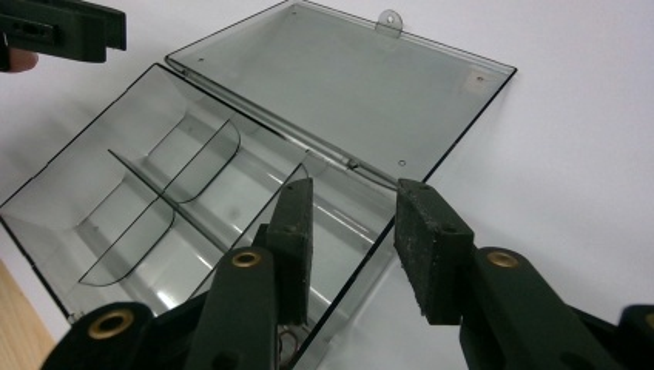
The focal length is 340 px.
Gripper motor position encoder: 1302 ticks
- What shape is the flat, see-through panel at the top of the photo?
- It is rectangular, with a small rounded tab on one edge.
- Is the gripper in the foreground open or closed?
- The gripper is open, with a gap between its two fingers.
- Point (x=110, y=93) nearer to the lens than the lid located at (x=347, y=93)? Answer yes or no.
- no
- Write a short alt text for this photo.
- Black gripper fingers in front of an open, clear plastic box with dividers on a white surface.
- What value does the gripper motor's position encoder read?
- 1302 ticks
